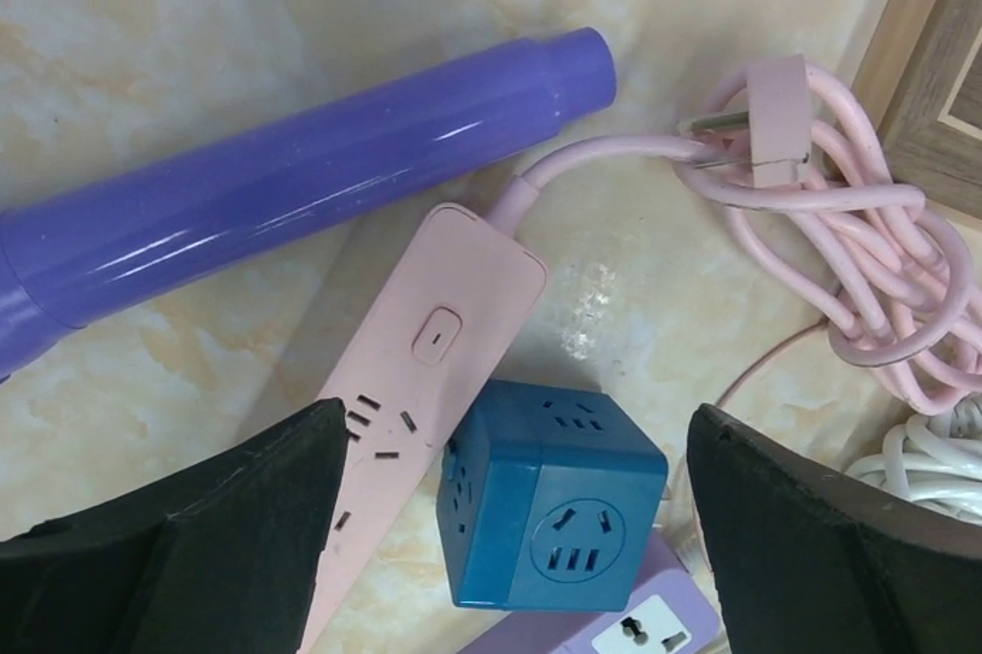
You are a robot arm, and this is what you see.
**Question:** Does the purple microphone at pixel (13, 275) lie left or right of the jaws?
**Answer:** left

